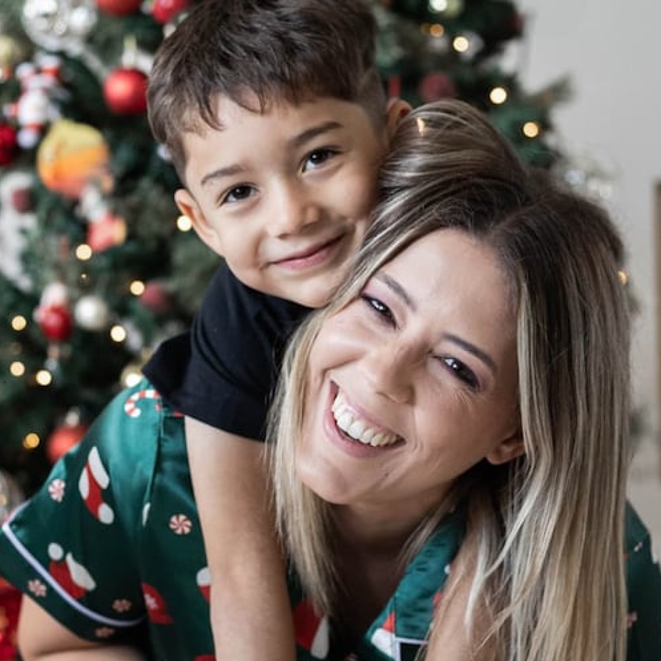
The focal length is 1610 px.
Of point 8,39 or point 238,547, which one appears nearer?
point 238,547

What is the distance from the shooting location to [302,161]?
1.20 meters

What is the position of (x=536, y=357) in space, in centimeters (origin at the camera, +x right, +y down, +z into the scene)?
(15, 2, 115)

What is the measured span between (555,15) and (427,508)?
2182mm

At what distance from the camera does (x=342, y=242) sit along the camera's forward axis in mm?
1208

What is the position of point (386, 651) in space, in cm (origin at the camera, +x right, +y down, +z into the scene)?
(4, 25, 126)

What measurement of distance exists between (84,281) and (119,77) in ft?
0.94

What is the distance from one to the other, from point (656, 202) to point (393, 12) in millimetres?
631

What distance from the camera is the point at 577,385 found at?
1.17m

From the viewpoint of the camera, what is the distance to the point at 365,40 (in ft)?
4.17

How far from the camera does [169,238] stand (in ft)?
7.13

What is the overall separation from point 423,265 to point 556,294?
0.10 meters

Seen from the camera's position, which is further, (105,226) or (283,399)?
(105,226)

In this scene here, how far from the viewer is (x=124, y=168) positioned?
2163 millimetres

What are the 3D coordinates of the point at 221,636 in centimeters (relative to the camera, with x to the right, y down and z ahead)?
(-8, 23, 120)

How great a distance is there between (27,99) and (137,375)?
0.40 metres

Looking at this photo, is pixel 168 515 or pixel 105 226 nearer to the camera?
pixel 168 515

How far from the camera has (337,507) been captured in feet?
4.16

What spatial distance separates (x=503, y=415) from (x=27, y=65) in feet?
4.13

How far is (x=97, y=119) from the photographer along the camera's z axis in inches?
86.9

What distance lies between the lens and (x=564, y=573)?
3.94 feet
